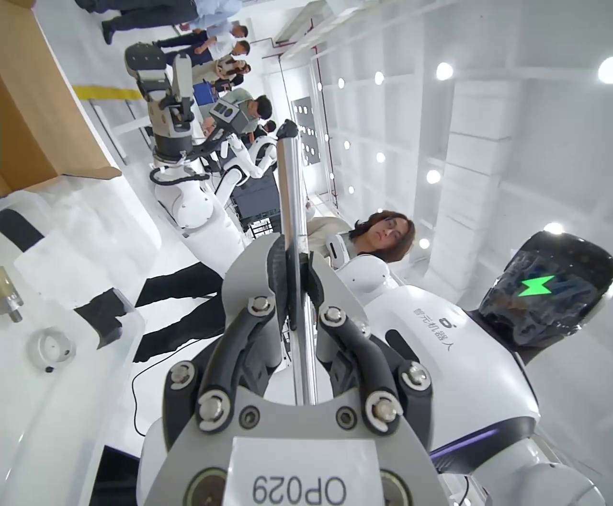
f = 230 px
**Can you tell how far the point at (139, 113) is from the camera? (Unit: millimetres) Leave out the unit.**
2297

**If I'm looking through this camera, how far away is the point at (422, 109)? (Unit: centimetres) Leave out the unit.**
329.9

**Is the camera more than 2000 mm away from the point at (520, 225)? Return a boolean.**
true

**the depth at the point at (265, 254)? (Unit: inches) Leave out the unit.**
4.4

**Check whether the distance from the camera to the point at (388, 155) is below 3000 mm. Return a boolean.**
false

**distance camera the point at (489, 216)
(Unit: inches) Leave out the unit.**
123.3

